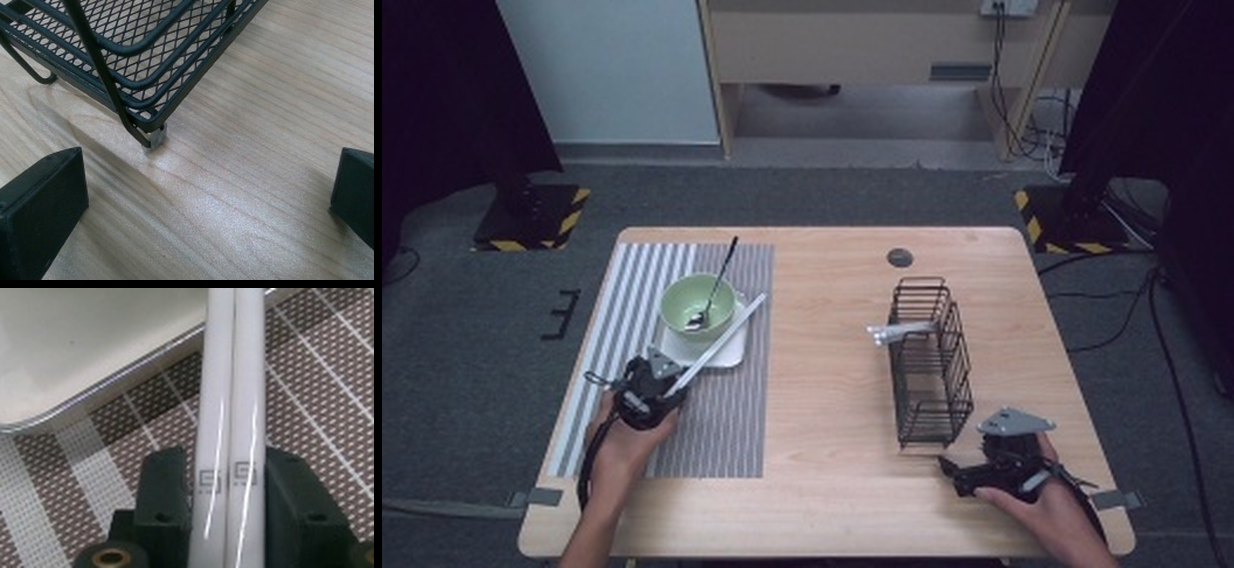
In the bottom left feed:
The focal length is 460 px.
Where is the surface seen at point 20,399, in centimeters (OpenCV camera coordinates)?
(-4.9, -0.8, 13.5)

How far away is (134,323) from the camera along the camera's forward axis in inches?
5.56

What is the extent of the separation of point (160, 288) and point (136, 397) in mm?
37

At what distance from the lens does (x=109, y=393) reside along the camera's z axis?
0.393 ft

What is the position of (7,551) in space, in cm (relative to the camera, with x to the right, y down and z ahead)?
(-4.8, 3.3, 11.9)

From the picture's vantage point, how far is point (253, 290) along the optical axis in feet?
0.36

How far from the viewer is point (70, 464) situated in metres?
0.13

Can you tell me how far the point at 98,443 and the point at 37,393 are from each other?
0.083 feet

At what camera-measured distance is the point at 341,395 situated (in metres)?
0.12

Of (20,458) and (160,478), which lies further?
(20,458)

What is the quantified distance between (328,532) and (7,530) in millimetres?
88

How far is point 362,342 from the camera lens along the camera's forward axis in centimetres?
13.1

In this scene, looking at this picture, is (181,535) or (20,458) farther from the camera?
(20,458)

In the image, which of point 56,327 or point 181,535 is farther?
point 56,327

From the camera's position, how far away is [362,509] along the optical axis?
112 millimetres

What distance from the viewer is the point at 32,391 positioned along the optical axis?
13.6 cm

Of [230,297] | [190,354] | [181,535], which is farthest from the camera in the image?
[190,354]

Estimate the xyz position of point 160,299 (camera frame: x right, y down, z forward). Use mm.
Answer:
(-8, -39, 144)

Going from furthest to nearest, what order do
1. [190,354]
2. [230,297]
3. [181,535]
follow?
1. [190,354]
2. [230,297]
3. [181,535]

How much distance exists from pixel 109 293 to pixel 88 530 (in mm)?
75

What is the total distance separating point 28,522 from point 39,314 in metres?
0.07

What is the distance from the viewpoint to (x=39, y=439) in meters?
0.13

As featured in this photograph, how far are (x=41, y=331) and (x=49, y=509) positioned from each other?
5.7cm
